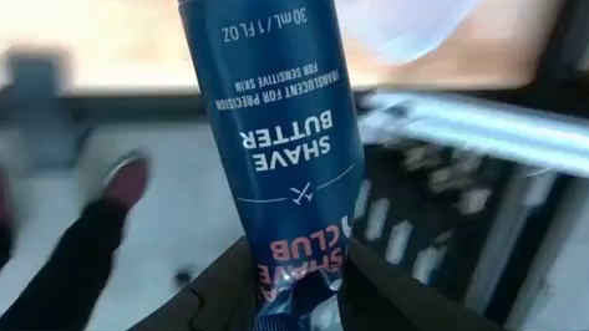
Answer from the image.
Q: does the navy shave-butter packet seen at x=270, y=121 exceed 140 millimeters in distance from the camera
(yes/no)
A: no
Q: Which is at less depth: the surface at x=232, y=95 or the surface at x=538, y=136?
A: the surface at x=232, y=95
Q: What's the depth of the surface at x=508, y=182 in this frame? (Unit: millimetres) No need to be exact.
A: 304 millimeters
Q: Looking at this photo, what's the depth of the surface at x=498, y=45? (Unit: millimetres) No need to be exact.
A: 257 millimeters
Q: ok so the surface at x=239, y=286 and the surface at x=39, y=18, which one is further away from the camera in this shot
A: the surface at x=39, y=18
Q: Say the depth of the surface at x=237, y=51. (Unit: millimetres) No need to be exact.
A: 74 millimeters
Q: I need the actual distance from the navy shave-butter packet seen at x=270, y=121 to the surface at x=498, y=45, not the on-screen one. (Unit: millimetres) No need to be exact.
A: 229 millimeters
